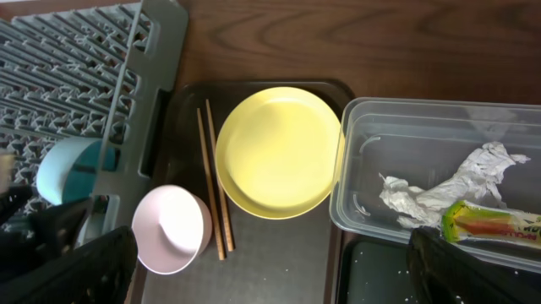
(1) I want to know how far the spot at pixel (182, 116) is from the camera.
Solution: about 46.5 centimetres
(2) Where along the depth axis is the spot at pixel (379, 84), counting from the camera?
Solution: about 37.4 centimetres
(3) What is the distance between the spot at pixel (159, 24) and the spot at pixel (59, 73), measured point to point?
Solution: about 25.6 centimetres
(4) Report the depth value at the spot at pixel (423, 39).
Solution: about 36.7 centimetres
